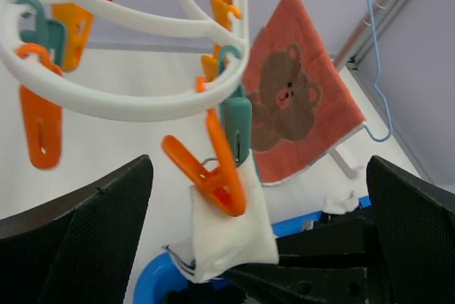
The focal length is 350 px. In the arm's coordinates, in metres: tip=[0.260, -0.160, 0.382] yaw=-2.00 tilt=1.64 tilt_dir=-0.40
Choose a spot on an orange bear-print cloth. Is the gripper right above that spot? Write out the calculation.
Orange bear-print cloth: pixel (306, 111)
Where the gripper would land: (205, 245)
Offset right in the picture ≈ 0.166 m
Offset up in the picture ≈ 0.305 m
Picture right, in the arm's axes = (cos(yaw), sin(yaw)) = (cos(-2.00), sin(-2.00)) = (-0.416, -0.909)
Picture up, in the arm's axes = (-sin(yaw), cos(yaw)) = (0.909, -0.416)
Move = offset right × picture right + offset up × picture up = 0.166 × (-0.416, -0.909) + 0.305 × (0.909, -0.416) = (0.208, -0.278) m
New position = tip + move = (0.260, -0.160) + (0.208, -0.278) = (0.468, -0.438) m
Length of the move = √(0.208² + (-0.278)²) = 0.347 m
Lined up (within 0.02 m)? 0.347 ≥ 0.02, so no
